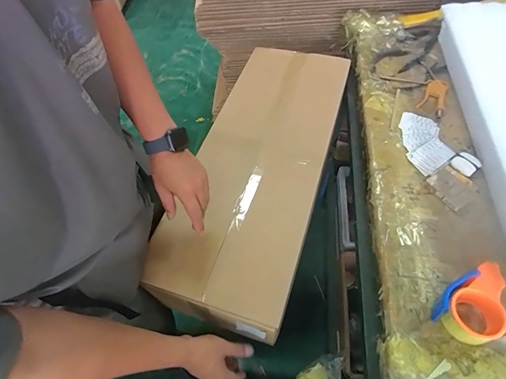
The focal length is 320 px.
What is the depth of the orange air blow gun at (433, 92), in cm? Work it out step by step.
Edge pixels: (435, 79), (439, 118)
Actual size ≈ 10.4 cm
Size in the image = √((439 - 435)² + (118 - 79)²) = 39 px
Distance = focal length · actual size / size in the image = 320 · 10.4 / 39 = 85.3 cm
